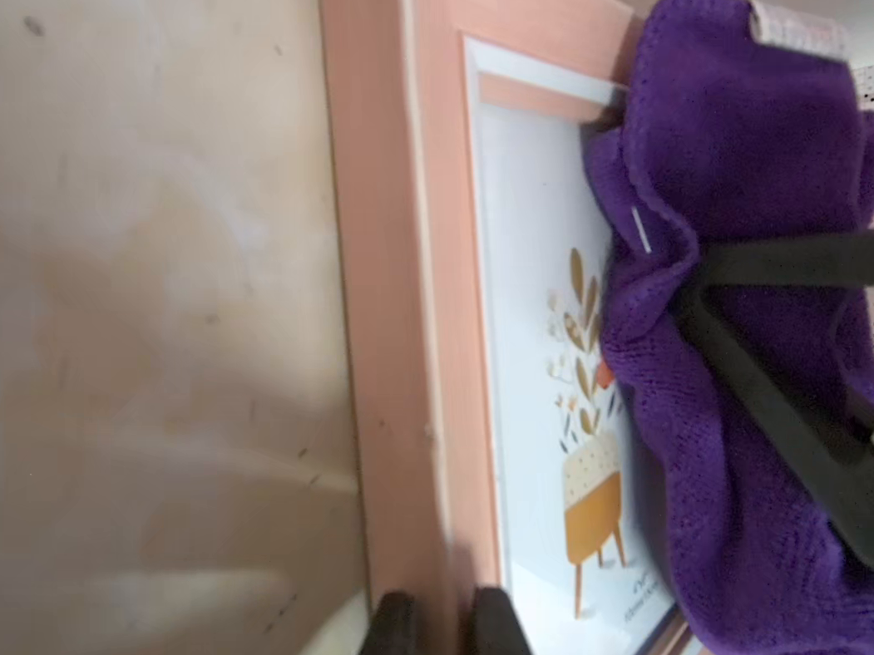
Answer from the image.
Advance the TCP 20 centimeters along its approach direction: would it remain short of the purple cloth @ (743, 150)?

No

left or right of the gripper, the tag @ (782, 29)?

right

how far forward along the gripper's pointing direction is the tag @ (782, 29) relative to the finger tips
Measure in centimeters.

9.3

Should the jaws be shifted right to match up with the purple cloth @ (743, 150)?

Yes

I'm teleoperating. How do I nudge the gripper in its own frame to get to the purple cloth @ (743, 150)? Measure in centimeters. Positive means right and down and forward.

(8.2, -5.5, 8.6)

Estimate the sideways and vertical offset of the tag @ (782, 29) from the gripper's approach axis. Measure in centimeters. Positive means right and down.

(8.9, -8.2)

